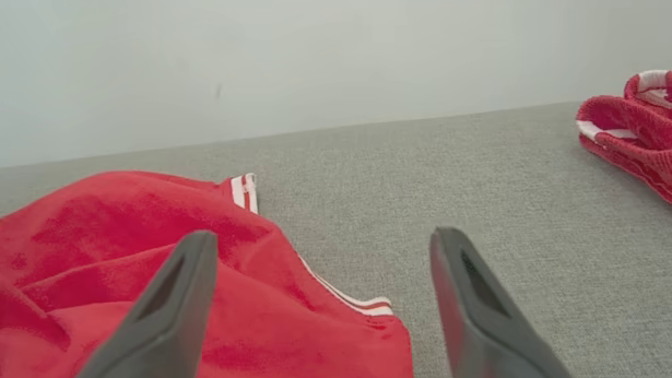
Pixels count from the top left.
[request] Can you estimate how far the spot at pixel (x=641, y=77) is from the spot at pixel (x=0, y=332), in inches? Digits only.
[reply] 14.9
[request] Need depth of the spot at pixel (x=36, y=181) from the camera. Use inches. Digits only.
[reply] 17.1
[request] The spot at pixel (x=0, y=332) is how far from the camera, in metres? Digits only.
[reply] 0.198
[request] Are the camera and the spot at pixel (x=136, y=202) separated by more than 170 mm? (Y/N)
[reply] Y
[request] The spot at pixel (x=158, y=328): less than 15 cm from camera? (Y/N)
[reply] Y
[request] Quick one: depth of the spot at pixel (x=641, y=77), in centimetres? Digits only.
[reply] 34.6
